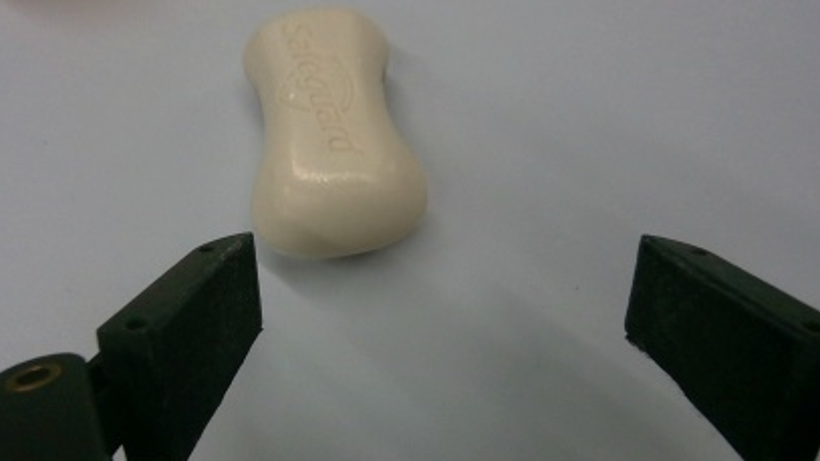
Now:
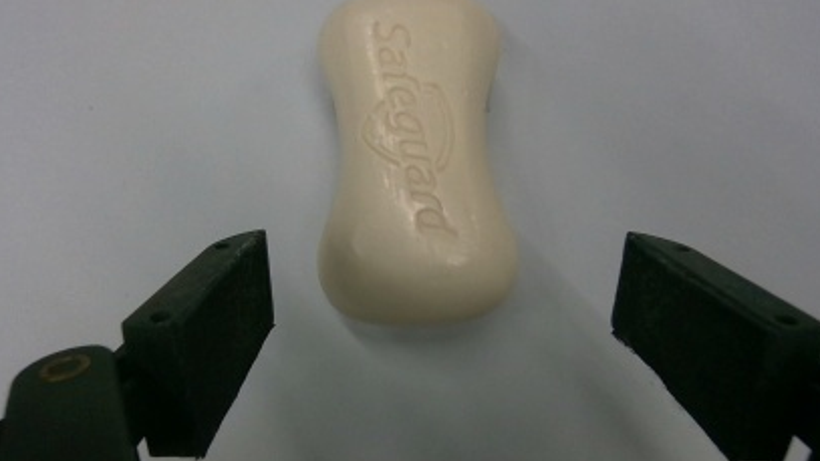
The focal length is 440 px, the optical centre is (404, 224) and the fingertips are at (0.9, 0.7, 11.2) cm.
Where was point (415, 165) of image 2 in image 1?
[323, 110]
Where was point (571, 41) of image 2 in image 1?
[450, 49]
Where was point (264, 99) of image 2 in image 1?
[200, 116]
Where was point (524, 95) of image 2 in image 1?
[420, 89]
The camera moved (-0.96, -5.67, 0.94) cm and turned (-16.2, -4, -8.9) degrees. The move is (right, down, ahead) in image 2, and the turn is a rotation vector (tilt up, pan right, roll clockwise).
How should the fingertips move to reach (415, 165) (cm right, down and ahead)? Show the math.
Match in image 1: (323, 110)
Lens distortion: small
Without the rotation = (323, 110) rotated by (16.2, 4, 8.9) degrees = (377, -46)
Disparity in y = -46 - 165 = -211 px
Pixels from centre = -46 - 224 = -270 px
Depth = (focal length · move down - pixels from centre · move ahead) / disparity = (440 · (-5.67) - (-270) · 0.94) / (-211) = (-2494.8 - (-253.8)) / (-211) = -2241 / (-211) = 10.6 cm
Right of the camera = (x - centre x) · depth / focal length = (415 - 404) · 10.6 / 440 = 0.3 cm
Down from the camera = (y - centre y) · depth / focal length = (165 - 224) · 10.6 / 440 = -1.4 cm
Offset = (right, down, depth) - fingertips = (0.3, -1.4, 10.6) - (0.9, 0.7, 11.2) = (-0.6, -2.1, -0.6) cm
Between the fingers? no
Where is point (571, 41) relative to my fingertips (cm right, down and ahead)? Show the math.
Match in image 1: (450, 49)
Lens distortion: small
Without the rotation = (450, 49) rotated by (16.2, 4, 8.9) degrees = (535, -107)
Disparity in y = -107 - 41 = -148 px
Pixels from centre = -107 - 224 = -331 px
Depth = (focal length · move down - pixels from centre · move ahead) / disparity = (440 · (-5.67) - (-331) · 0.94) / (-148) = (-2494.8 - (-311.14)) / (-148) = -2183.66 / (-148) = 14.8 cm
Right of the camera = (x - centre x) · depth / focal length = (571 - 404) · 14.8 / 440 = 5.6 cm
Down from the camera = (y - centre y) · depth / focal length = (41 - 224) · 14.8 / 440 = -6.2 cm
Offset = (right, down, depth) - fingertips = (5.6, -6.2, 14.8) - (0.9, 0.7, 11.2) = (4.7, -6.9, 3.6) cm
Between the fingers? no
